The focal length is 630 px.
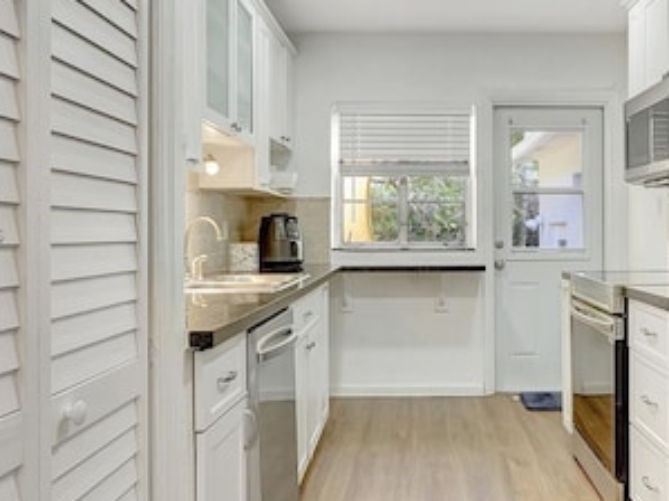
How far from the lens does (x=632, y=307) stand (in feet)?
7.44

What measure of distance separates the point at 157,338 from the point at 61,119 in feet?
1.59

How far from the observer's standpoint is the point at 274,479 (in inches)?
82.8

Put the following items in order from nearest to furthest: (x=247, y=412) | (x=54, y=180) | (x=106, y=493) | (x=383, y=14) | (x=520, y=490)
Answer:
(x=54, y=180) → (x=106, y=493) → (x=247, y=412) → (x=520, y=490) → (x=383, y=14)

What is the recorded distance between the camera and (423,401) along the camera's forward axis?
4146 millimetres

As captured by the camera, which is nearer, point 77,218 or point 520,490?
point 77,218

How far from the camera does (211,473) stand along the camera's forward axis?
161 centimetres

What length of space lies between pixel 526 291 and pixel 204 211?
220 cm

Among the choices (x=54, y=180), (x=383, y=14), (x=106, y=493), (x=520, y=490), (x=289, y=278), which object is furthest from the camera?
(x=383, y=14)

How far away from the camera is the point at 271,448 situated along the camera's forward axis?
207cm

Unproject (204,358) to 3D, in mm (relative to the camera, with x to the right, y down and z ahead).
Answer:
(-290, 252, 1559)

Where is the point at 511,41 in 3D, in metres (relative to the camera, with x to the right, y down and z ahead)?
(1.22, -1.43, 4.13)

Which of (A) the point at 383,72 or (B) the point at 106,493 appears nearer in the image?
(B) the point at 106,493

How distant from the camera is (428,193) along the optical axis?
427 cm

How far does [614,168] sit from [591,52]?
806 millimetres

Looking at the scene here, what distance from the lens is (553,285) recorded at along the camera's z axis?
4232 millimetres

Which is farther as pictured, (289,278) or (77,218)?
(289,278)

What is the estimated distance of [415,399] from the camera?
4.20m

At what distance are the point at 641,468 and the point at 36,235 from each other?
7.10ft

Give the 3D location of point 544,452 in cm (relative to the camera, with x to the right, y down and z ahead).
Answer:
(108, 102, 309)

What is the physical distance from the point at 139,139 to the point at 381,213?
3153 millimetres

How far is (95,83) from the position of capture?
3.58 feet

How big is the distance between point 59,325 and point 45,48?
391 mm
